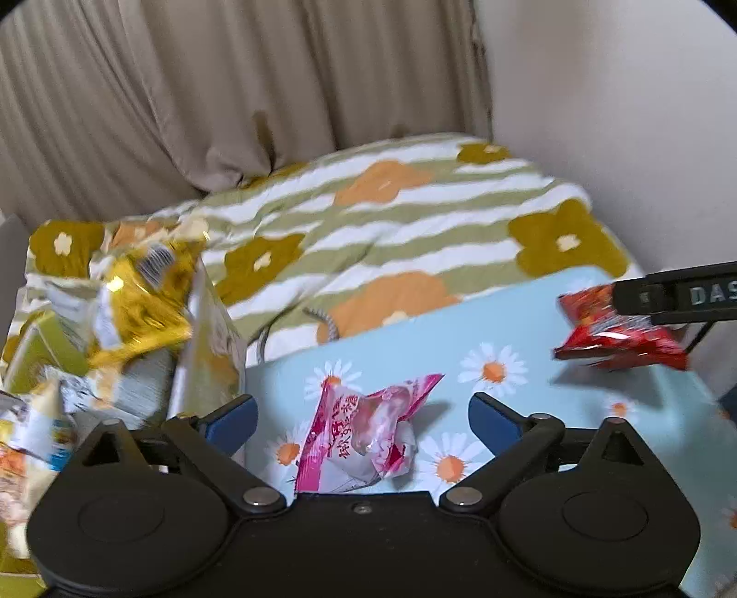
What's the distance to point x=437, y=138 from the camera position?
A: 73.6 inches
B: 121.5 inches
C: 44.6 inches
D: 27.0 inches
C: 44.6 inches
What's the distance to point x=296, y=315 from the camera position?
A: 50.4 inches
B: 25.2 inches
B: 25.2 inches
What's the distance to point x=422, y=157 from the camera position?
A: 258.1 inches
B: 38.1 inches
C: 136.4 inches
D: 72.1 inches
B: 38.1 inches
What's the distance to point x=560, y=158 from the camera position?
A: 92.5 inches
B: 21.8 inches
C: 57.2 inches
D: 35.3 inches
D: 35.3 inches
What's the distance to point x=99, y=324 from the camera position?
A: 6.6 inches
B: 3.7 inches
A: 6.6 inches
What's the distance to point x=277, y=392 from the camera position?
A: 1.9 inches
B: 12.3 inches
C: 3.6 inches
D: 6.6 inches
B: 12.3 inches
